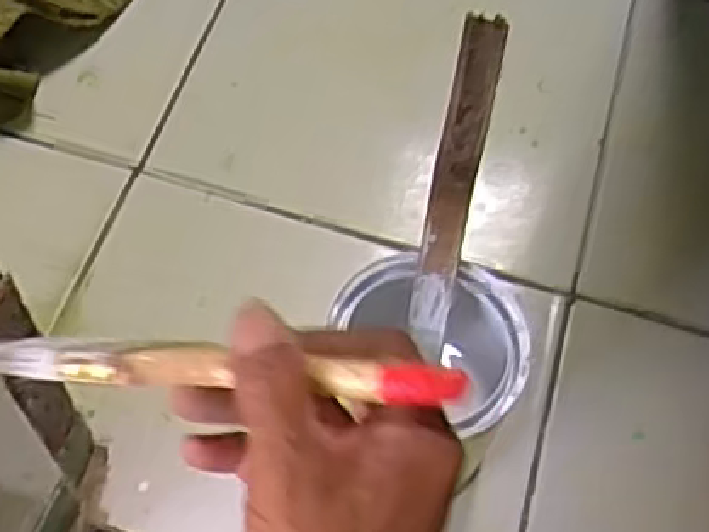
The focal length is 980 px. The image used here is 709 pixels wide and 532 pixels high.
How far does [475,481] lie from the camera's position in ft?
1.940

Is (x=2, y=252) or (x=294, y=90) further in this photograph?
(x=294, y=90)

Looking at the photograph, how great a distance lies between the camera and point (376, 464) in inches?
11.52

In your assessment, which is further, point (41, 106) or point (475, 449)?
point (41, 106)

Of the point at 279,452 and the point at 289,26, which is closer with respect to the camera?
the point at 279,452

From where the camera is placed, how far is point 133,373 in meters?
0.325

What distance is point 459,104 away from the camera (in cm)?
49.2

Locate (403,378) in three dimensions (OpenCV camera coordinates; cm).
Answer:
(1.5, 3.4, 29.8)

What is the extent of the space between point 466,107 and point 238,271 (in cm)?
22.4

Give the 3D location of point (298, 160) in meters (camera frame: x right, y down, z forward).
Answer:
(-0.039, -0.074, 0.690)

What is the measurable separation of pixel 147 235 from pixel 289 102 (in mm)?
147

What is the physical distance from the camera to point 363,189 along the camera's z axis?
2.202ft

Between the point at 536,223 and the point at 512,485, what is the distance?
19.4 cm

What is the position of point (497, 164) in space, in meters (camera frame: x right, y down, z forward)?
(0.106, -0.076, 0.728)

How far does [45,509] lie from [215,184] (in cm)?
26.9

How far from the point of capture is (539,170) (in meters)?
0.720

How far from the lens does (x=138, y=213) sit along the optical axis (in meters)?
0.670

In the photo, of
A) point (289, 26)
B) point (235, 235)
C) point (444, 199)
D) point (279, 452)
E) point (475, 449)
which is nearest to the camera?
point (279, 452)

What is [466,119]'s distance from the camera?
492mm

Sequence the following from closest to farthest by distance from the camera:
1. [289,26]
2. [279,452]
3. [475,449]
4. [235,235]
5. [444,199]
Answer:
[279,452]
[444,199]
[475,449]
[235,235]
[289,26]

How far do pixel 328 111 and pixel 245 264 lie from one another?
136mm

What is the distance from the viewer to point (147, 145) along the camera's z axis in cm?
69.9

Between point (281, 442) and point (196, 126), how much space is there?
1.495ft
